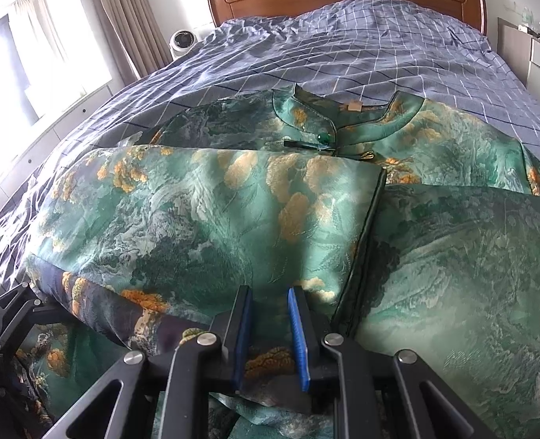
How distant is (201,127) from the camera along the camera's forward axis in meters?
0.230

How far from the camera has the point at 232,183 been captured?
0.468 feet

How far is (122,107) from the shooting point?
56.4 cm

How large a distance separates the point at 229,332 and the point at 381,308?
0.208 feet

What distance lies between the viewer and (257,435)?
0.072 meters

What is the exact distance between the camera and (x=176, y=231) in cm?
13.7

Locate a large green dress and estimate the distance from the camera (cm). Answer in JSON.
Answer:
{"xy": [203, 208], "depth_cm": 14.0}

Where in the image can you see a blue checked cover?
[353, 46]

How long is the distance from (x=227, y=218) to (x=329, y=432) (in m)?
0.117

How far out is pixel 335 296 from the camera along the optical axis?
0.101 meters

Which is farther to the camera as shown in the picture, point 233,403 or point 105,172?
point 105,172

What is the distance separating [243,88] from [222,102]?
0.136 m

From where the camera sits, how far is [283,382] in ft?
0.260

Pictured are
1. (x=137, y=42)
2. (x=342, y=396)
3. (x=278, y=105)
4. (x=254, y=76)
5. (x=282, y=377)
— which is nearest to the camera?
(x=342, y=396)

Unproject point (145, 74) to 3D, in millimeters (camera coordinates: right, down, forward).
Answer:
(-1097, -1302, 1672)

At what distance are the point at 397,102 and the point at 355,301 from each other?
0.215m

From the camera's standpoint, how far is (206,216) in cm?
13.8

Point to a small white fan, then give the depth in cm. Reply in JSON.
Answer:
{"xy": [182, 40], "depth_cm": 149.2}

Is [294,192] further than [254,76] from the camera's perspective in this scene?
No

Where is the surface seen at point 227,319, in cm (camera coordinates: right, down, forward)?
(-1.7, 3.9, 9.0)
